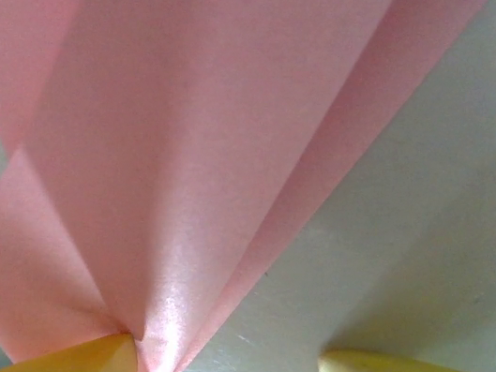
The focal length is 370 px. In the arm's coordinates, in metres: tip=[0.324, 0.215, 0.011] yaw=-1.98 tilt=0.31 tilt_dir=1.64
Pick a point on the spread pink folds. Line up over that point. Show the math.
Spread pink folds: pixel (179, 136)
Spot straight below the gripper: (237, 352)
Gap right in the picture: about -0.011 m
Gap up in the picture: about 0.057 m
Picture right, in the arm's axes = (cos(yaw), sin(yaw)) = (cos(-1.98), sin(-1.98)) = (-0.398, -0.917)
Picture up, in the arm's axes = (-sin(yaw), cos(yaw)) = (0.917, -0.398)
Move = gap right * picture right + gap up * picture up = -0.011 * (-0.398, -0.917) + 0.057 * (0.917, -0.398) = (0.057, -0.013) m
Goal = tip + move = (0.324, 0.215) + (0.057, -0.013) = (0.381, 0.202) m
Distance to move = sqrt(0.057^2 + (-0.013)^2) = 0.058 m
Lined up already (within 0.02 m)? 0.058 >= 0.02, so no
